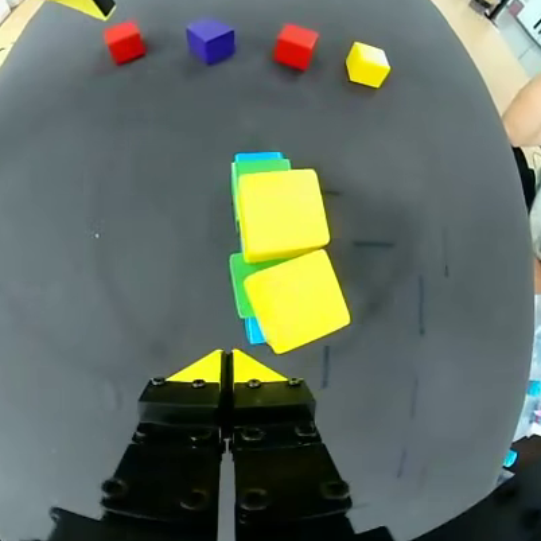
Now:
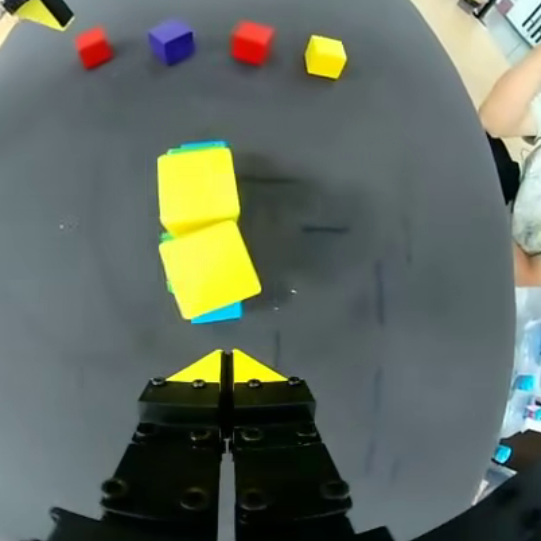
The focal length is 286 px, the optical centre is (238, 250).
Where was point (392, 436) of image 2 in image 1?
[422, 441]
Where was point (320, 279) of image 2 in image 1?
[368, 293]
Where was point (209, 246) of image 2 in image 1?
[300, 277]
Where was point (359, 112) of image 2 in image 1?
[400, 123]
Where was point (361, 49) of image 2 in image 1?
[397, 56]
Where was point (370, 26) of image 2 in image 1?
[403, 32]
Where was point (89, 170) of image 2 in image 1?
[127, 175]
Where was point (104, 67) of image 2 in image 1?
[136, 64]
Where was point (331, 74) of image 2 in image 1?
[373, 83]
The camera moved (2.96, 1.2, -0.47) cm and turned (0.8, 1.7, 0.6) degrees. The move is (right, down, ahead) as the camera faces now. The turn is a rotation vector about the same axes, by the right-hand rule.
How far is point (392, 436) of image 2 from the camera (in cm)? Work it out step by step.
Same point in image 1: (422, 441)
Lens distortion: too large to triangulate
Depth by eye ≈ 17.2 cm
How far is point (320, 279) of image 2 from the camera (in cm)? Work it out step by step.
Same point in image 1: (368, 293)
Lens distortion: too large to triangulate
Depth by eye ≈ 19.2 cm
